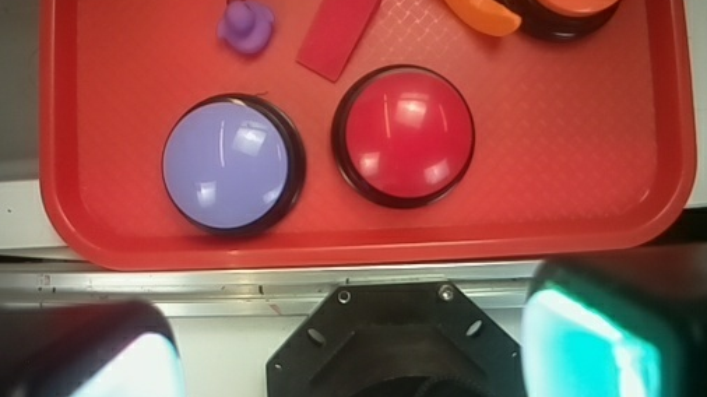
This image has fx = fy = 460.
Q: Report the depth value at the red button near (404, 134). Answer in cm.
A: Maybe 25.9 cm.
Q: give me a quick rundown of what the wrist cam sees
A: A tray holds several domed push buttons with black bases, along with a few small colourful items near the top edge of the view. Below the tray there's a metal rail and a black bracket-like part. Blurry gripper fingers show at the bottom left and right, the right one with a teal glow.
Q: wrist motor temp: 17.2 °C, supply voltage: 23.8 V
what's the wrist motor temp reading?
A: The wrist motor temp is 17.2 °C.
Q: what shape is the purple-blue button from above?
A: It's round, with a domed top.
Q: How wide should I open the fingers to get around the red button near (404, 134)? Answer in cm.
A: roughly 8.3 cm
